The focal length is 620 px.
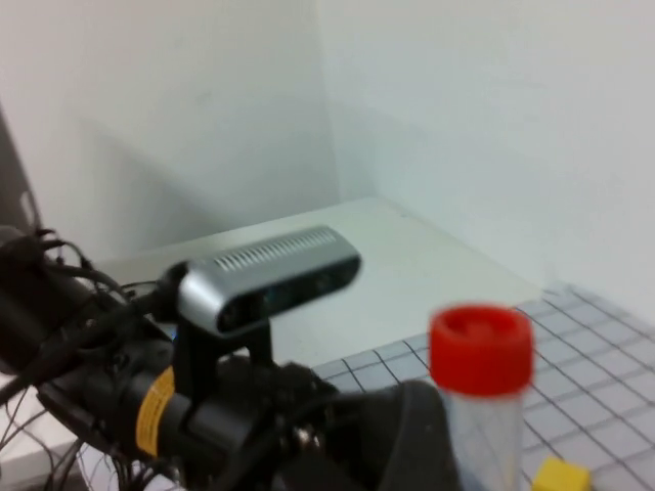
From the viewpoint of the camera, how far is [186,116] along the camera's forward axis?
1.27 metres

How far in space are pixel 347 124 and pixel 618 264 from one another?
2.352 feet

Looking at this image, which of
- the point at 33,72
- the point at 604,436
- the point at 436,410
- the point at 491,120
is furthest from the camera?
the point at 33,72

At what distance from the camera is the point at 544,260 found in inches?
33.90

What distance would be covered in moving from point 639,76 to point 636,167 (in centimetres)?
9.6

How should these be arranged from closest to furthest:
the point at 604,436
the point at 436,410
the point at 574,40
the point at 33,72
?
the point at 436,410 → the point at 604,436 → the point at 574,40 → the point at 33,72

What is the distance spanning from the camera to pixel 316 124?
138.9 cm

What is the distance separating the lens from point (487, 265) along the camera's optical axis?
972 millimetres

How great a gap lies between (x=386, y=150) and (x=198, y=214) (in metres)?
0.44

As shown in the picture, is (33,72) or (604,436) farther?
(33,72)

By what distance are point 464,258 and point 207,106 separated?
2.037 feet

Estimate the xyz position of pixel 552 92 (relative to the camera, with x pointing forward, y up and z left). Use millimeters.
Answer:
(756, 196, -282)

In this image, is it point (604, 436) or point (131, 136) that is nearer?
point (604, 436)

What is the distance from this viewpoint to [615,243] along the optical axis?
731 millimetres

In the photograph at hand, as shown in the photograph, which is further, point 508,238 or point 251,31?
point 251,31

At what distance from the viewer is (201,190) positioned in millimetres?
1339

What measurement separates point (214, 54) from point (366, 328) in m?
0.71

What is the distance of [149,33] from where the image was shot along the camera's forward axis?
1.19 m

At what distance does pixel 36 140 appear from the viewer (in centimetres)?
119.5

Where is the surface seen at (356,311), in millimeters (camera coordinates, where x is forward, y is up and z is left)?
(879, -82, -53)

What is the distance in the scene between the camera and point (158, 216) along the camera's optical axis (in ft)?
4.35

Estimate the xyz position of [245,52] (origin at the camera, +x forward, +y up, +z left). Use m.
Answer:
(1.266, 0.411, 0.152)

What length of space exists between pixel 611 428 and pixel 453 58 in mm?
565
